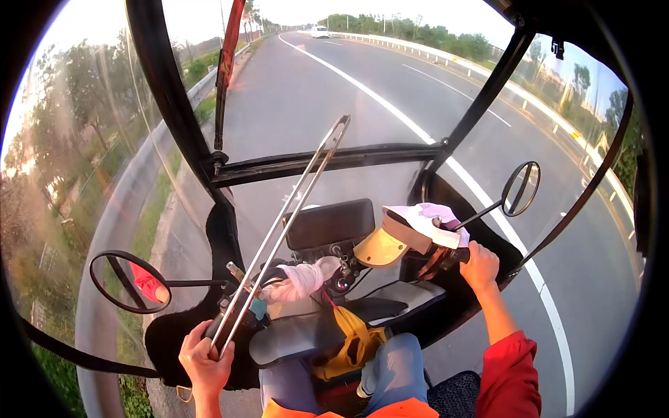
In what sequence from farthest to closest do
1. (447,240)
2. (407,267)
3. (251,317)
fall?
(407,267), (447,240), (251,317)

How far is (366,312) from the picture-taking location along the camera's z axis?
18.95 inches

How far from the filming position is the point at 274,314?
0.989m

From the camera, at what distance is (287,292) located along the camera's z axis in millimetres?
418

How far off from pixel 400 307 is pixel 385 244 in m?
0.169

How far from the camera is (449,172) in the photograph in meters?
2.232

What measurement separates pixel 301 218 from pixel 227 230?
0.233 meters

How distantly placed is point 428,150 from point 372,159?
18.5cm

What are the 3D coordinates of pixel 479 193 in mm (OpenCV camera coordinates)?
(1871, -123, 2093)

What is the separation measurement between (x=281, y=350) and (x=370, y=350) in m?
0.395

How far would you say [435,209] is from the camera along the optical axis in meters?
0.513

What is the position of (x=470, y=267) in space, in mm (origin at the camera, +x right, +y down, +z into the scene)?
(326, 142, 382)

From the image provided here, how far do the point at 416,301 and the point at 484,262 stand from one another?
202 millimetres

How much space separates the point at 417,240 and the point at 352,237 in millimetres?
173

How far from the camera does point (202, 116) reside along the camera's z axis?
283.0 centimetres

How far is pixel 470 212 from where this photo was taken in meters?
0.572

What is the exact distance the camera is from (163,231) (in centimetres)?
158.4

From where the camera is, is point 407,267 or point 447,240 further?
point 407,267

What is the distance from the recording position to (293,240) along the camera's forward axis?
511mm

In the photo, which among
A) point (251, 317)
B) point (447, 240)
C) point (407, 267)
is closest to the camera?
point (251, 317)

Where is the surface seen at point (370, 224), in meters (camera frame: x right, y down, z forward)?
(0.116, 0.051, 0.537)

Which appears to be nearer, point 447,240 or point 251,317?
point 251,317

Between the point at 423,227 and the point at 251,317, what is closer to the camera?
the point at 251,317
